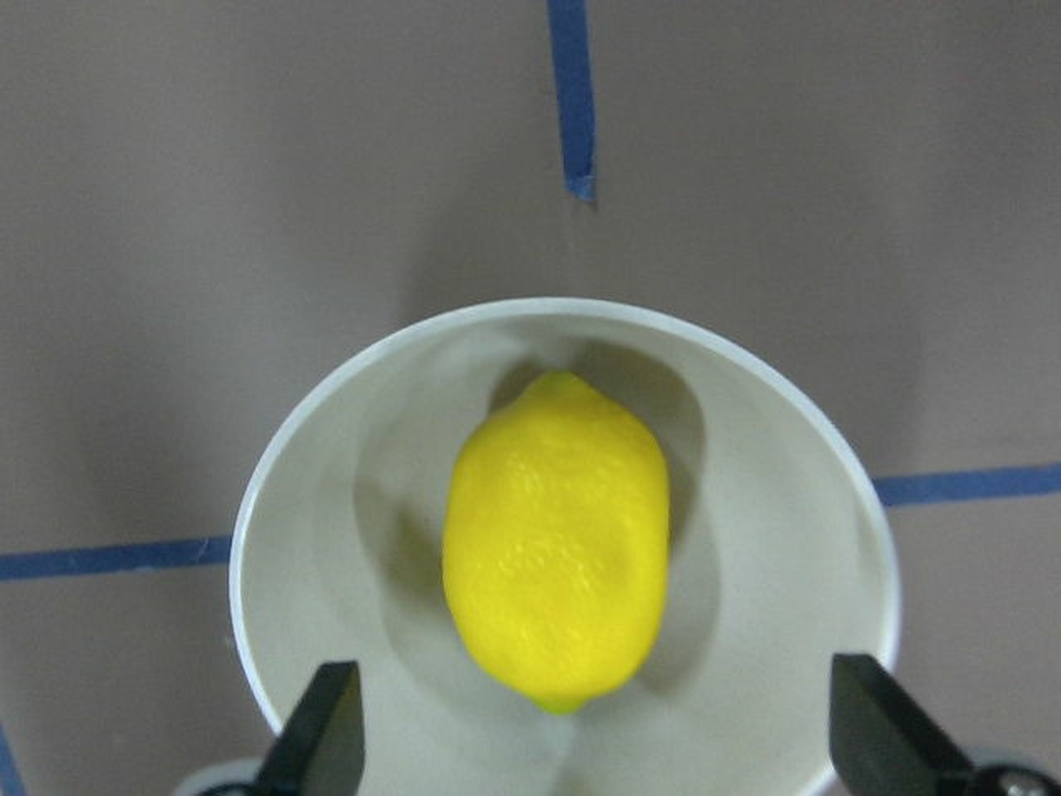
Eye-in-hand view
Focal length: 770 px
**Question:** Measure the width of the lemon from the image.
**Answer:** About 2.2 in across.

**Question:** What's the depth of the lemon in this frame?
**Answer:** I'd estimate 7.1 in.

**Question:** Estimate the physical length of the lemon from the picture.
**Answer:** About 3.6 in, I think.

